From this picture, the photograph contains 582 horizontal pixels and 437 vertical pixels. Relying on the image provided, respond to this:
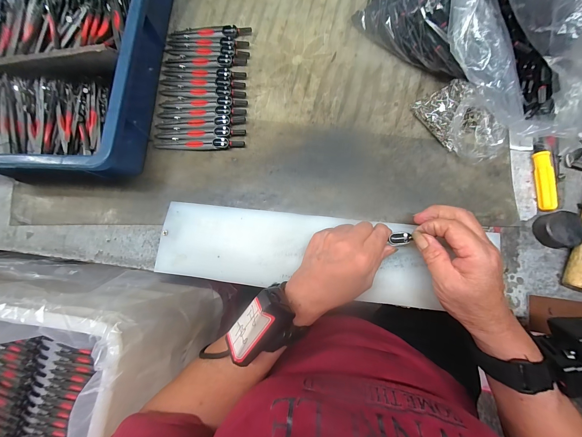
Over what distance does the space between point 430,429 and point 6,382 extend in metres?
0.696

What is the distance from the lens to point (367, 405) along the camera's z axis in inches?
7.97

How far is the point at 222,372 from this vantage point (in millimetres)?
239

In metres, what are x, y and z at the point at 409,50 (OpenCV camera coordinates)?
(0.151, -0.214, 0.315)

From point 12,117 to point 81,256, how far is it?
0.198 metres

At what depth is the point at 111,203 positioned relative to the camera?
1.131 ft

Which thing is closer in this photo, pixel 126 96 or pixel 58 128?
pixel 126 96

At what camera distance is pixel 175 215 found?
1.065ft

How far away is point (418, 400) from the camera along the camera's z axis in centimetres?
21.2

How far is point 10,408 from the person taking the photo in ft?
1.455

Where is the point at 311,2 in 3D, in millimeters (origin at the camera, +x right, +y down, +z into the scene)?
(30, -327, 376)

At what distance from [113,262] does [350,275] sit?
12.01 inches

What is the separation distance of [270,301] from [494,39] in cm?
34.3

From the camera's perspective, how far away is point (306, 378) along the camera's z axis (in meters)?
0.229

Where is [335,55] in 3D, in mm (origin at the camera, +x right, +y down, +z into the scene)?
(64, -235, 357)

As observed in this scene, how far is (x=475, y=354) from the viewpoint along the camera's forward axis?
23.9cm

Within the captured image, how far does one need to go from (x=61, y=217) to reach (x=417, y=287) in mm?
474

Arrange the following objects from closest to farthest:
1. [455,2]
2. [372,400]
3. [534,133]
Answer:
[372,400], [455,2], [534,133]

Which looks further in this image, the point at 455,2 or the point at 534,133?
the point at 534,133

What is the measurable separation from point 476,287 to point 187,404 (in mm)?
280

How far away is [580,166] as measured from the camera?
0.294 metres

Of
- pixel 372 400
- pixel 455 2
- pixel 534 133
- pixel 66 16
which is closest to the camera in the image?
pixel 372 400
